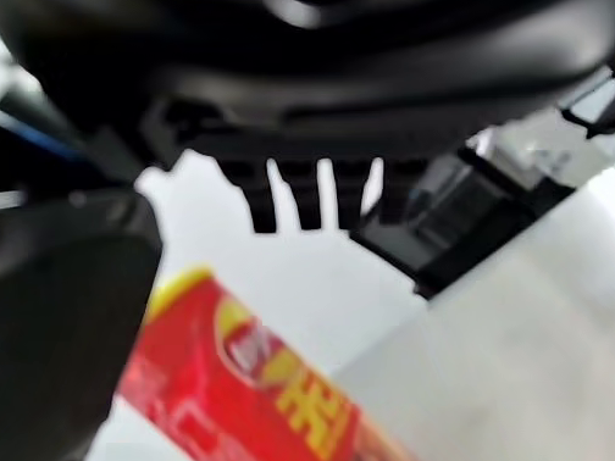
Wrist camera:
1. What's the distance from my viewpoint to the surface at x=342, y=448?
15 cm
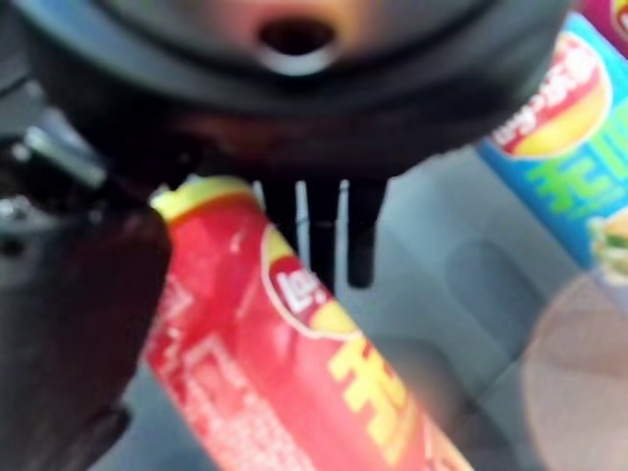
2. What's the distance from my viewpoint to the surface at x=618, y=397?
16 cm
